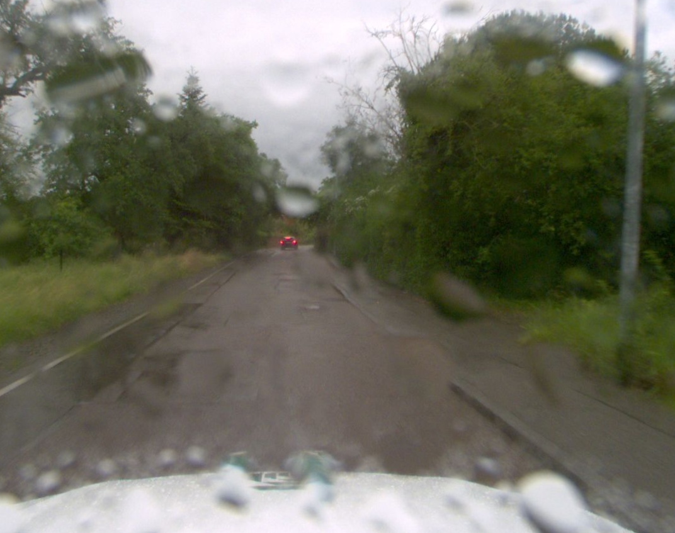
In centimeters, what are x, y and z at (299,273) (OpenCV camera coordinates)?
(-175, 27, 2651)

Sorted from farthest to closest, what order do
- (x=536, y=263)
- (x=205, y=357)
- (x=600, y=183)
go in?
(x=536, y=263) > (x=600, y=183) > (x=205, y=357)

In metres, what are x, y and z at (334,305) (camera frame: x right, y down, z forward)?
(-0.13, 0.85, 13.73)

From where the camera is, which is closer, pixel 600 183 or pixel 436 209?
pixel 600 183

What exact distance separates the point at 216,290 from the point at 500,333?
10675mm

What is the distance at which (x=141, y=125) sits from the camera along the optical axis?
3050 cm

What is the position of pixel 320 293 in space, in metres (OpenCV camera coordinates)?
(-0.55, 0.73, 16.77)

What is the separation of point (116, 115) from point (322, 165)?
1412 centimetres

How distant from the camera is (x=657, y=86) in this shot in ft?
43.0

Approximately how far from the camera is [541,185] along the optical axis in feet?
44.7

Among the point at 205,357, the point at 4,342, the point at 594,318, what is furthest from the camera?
the point at 4,342

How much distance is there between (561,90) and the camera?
1435 cm

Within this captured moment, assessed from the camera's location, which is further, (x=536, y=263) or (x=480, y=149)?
(x=536, y=263)

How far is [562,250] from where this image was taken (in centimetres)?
1533

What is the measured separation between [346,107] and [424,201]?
10.4 feet

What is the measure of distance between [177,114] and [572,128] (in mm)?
19761

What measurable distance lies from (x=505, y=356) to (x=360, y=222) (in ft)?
61.1

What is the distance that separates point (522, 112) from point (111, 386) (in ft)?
34.0

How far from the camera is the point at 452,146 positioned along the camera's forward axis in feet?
45.8

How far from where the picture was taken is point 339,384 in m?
6.53

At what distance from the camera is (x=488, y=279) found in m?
15.3

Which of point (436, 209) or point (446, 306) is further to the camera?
point (436, 209)

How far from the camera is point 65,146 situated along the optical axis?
84.1 ft
